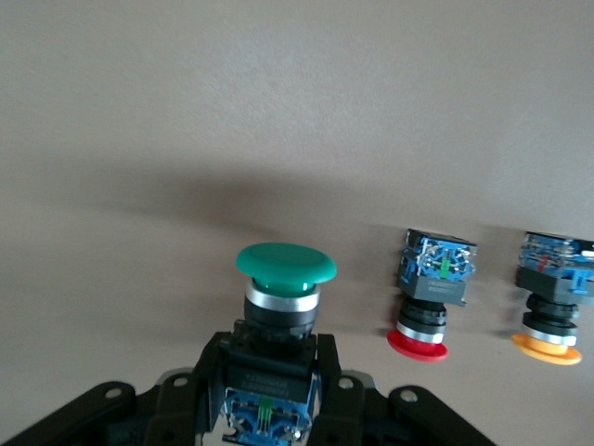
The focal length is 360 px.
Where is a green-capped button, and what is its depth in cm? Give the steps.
Location: (285, 269)
Edge pixels: (240, 269), (336, 269)
Span in the image = 336 − 240 = 96 px
Real span ≈ 3.8 cm
Distance from the camera = focal length × real span ÷ span in the image = 360 × 3.8 ÷ 96 = 14.2 cm
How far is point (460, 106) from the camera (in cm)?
22.2
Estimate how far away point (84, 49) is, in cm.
19.8
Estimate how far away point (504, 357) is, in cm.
26.4
